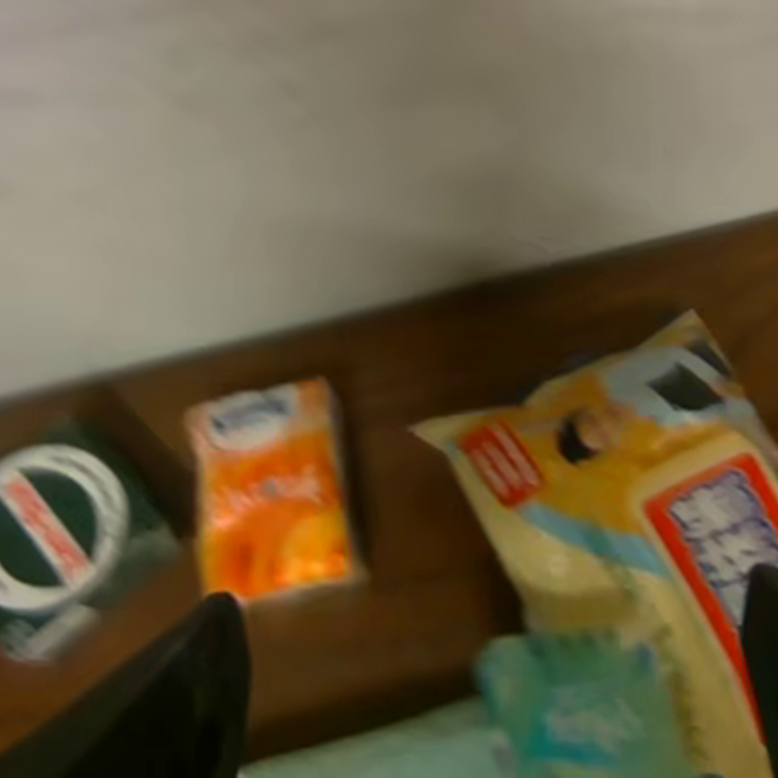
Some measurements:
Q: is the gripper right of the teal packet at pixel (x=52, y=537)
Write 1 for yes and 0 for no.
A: 1
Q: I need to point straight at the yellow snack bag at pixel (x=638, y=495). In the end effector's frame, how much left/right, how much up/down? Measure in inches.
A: right 2.0, down 2.0
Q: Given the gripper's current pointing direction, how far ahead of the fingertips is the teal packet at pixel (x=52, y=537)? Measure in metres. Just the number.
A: 0.124
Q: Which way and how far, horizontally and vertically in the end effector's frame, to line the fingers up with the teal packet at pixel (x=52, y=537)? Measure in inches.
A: left 5.8, down 3.0
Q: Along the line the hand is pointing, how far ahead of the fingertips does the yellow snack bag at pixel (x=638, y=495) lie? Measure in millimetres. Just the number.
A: 115
